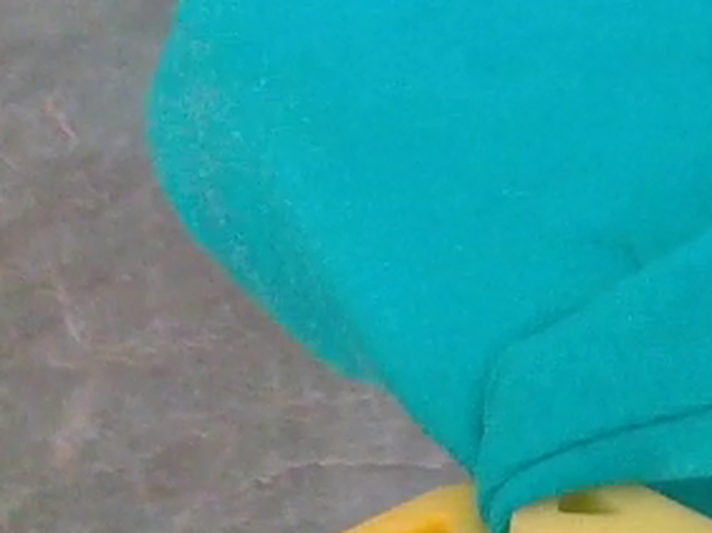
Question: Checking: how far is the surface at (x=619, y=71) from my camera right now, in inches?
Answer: 10.7 in, roughly.

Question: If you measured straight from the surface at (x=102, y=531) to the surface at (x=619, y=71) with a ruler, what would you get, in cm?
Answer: Around 19.6 cm, point to point.

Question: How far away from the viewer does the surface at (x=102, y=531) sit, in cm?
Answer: It's about 30.2 cm away.

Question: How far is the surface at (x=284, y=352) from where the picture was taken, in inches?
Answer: Looks like 11.6 in.

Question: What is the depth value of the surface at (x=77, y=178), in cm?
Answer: The surface at (x=77, y=178) sits about 33.7 cm away.

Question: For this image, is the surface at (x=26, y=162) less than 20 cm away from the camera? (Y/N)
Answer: N

